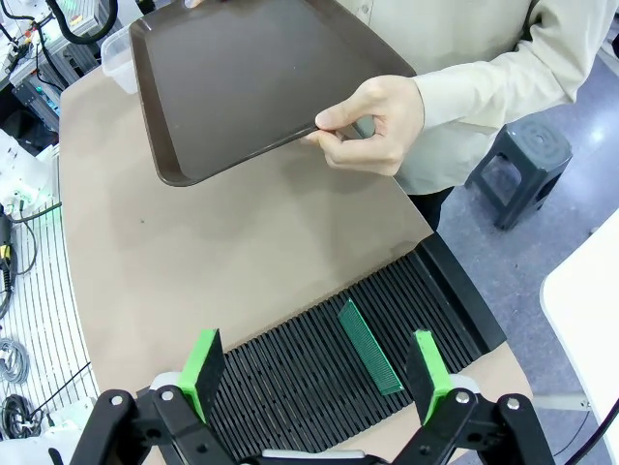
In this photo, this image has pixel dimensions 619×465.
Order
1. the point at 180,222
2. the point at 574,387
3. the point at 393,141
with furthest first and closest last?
1. the point at 574,387
2. the point at 180,222
3. the point at 393,141

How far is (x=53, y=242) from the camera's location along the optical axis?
74.5 centimetres

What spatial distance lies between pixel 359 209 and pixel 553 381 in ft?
4.10

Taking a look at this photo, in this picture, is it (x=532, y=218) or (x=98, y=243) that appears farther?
(x=532, y=218)

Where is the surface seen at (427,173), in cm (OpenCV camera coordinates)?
(21.3, -12.1, 59.7)

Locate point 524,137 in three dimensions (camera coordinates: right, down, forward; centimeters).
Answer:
(83.2, -40.1, 112.0)

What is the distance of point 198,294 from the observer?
51.2cm

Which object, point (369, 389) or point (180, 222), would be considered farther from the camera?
point (180, 222)

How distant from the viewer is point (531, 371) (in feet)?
3.69

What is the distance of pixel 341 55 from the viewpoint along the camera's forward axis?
16.54 inches

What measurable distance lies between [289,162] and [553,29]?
18.16 inches

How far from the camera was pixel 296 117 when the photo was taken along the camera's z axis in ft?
1.26

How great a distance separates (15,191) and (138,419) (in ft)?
3.42

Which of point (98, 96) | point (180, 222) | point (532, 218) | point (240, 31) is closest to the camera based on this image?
point (240, 31)

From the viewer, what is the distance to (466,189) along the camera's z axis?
1452 millimetres

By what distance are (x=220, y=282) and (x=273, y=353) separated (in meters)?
0.14

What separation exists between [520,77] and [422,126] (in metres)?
0.17

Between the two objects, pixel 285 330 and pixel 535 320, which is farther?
pixel 535 320

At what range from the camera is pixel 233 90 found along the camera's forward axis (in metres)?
0.41

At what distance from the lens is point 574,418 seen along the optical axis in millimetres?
1002

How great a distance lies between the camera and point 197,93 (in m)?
0.41

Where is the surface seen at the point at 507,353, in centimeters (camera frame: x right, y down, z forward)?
(28.7, 16.2, 42.9)

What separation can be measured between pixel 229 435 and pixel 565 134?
2.08 meters
